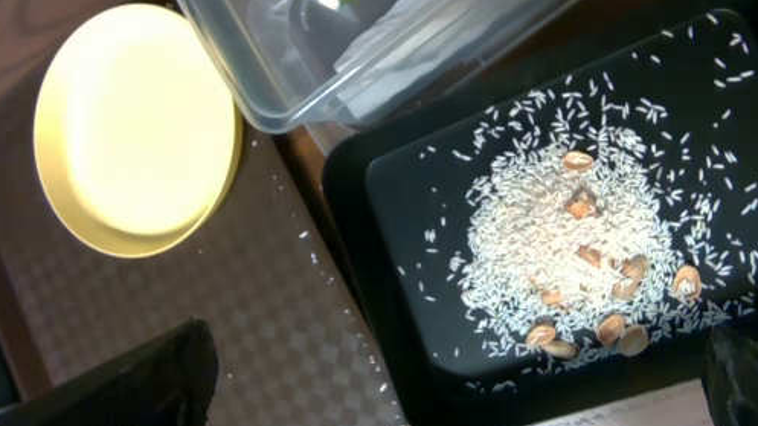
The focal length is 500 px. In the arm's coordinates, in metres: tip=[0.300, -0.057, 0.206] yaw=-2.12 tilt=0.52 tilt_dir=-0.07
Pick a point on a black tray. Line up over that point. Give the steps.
Black tray: at (382, 179)
Where the gripper would land: (545, 252)
Gap right in the image ≈ -0.106 m
Gap up in the image ≈ 0.045 m
Image right, in the arm's axes = (cos(yaw), sin(yaw)) = (cos(-2.12), sin(-2.12)) = (-0.522, -0.853)
Image up, in the arm's axes = (-sin(yaw), cos(yaw)) = (0.853, -0.522)
Move = gap right × image right + gap up × image up = -0.106 × (-0.522, -0.853) + 0.045 × (0.853, -0.522) = (0.094, 0.067) m
Target = tip + move = (0.300, -0.057) + (0.094, 0.067) = (0.394, 0.010) m
Distance to move = √(0.094² + 0.067²) = 0.115 m
Lined up already (within 0.02 m)? 0.115 ≥ 0.02, so no
